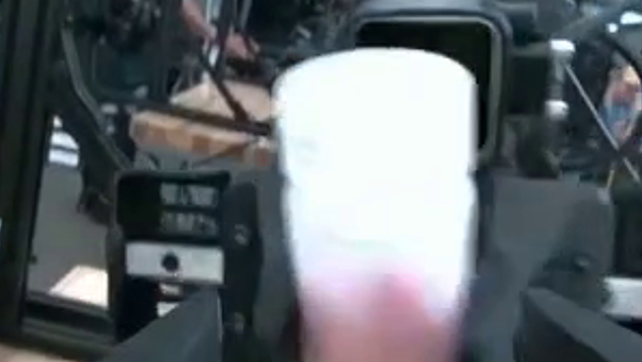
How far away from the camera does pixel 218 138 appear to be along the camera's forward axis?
158.5cm

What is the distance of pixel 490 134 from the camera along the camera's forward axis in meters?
0.203

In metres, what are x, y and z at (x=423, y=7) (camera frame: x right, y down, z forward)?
(0.029, -0.049, 0.203)

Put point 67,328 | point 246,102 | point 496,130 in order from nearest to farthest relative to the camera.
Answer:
1. point 496,130
2. point 67,328
3. point 246,102

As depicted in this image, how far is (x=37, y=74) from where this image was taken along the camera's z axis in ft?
1.709

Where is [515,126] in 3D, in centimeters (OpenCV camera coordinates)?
(5.6, -1.6, 20.5)

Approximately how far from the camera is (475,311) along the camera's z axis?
0.144m

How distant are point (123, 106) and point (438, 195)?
1.615 meters

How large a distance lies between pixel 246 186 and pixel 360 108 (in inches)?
2.35

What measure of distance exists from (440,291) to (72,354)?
1.652 feet

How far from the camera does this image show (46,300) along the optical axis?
0.616 metres

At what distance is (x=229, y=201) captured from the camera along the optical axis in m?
0.195

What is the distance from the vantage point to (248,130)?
1.667 m

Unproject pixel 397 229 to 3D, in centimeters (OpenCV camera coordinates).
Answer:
(1.5, 1.0, 13.9)

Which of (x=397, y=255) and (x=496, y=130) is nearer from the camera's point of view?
(x=397, y=255)

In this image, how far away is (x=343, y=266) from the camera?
5.60 inches

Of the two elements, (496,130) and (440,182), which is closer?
(440,182)

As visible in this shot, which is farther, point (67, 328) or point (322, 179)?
point (67, 328)

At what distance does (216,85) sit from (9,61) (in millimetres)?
1410

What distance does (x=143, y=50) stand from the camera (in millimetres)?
2102

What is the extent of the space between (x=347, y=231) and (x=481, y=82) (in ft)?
0.267

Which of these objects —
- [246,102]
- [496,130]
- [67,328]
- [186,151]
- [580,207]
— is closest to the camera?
[580,207]
